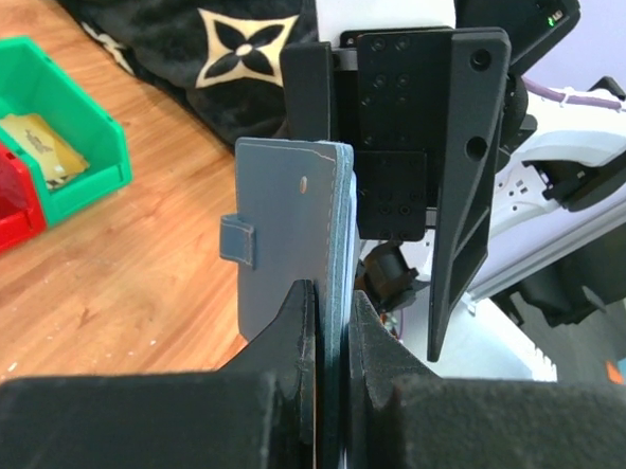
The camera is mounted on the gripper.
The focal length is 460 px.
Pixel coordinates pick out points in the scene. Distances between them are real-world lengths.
The straight-line distance between the spot at pixel column 375, row 54 and the spot at pixel column 535, row 0 is 3.9 inches.
Between the spot at pixel column 129, row 281 and the spot at pixel column 206, row 70, the one that lies farther from the camera is the spot at pixel column 206, row 70.
The camera is separated from the spot at pixel column 385, row 176 by 8.5 inches.
From the lens, the spot at pixel column 535, row 0 is about 8.7 inches away.
In camera coordinates, the spot at pixel column 375, row 54 has a depth of 7.5 inches.
From the lens, the spot at pixel column 99, row 343 is about 18.0 inches away.
